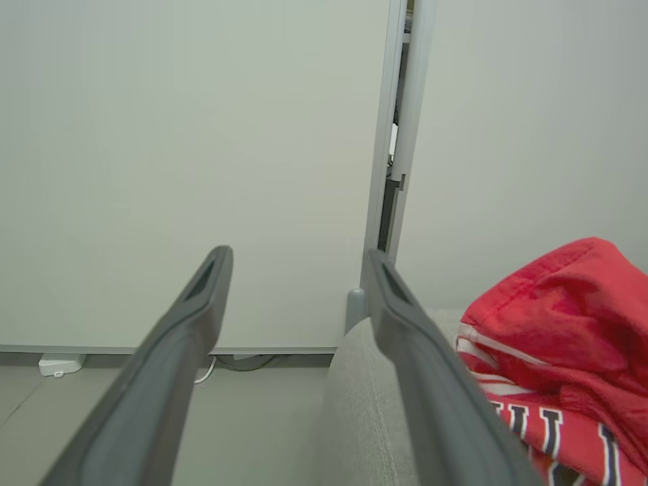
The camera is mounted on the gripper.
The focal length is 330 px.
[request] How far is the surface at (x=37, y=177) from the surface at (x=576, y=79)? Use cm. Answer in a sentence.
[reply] The vector from the surface at (x=37, y=177) to the surface at (x=576, y=79) has a length of 104.3 centimetres.
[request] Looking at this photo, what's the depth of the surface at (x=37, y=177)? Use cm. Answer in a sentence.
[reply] The camera is separated from the surface at (x=37, y=177) by 58.9 centimetres.
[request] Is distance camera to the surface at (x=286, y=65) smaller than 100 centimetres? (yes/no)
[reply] Yes.
